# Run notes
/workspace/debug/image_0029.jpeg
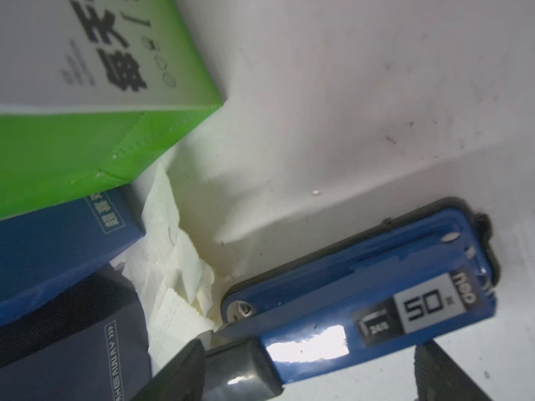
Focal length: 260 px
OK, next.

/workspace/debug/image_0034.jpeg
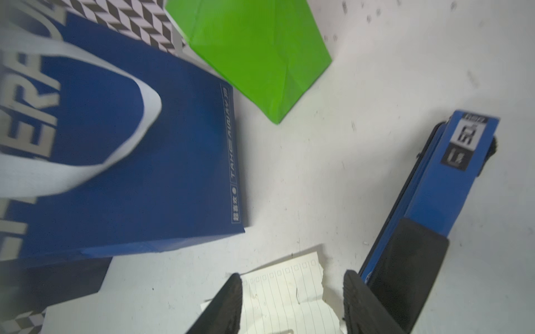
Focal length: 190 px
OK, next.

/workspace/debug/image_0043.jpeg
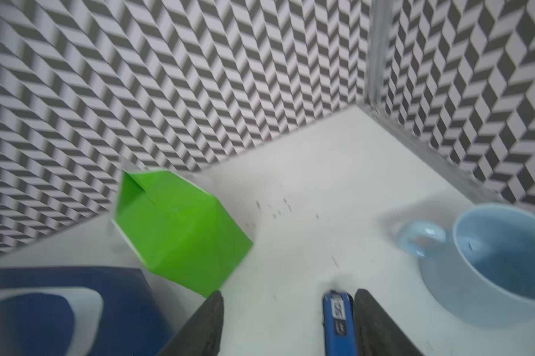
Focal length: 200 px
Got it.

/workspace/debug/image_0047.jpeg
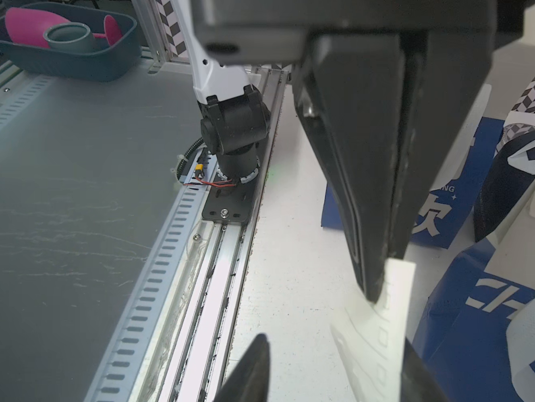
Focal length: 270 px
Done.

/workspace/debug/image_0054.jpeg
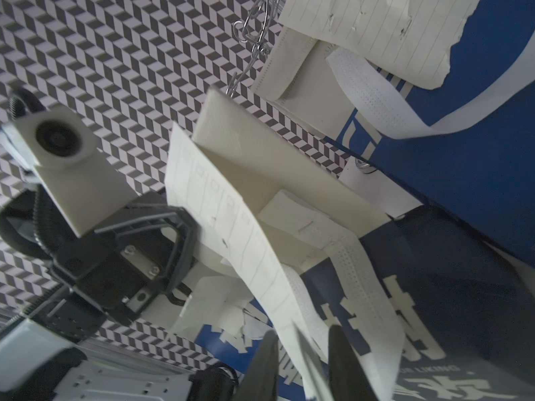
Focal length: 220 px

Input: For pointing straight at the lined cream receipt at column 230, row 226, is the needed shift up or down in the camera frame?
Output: Up.
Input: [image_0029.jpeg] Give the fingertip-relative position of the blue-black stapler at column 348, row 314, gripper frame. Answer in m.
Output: 0.016 m right, 0.013 m up, 0.003 m forward.
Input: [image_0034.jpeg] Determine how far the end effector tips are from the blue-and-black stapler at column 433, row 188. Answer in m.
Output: 0.107 m.
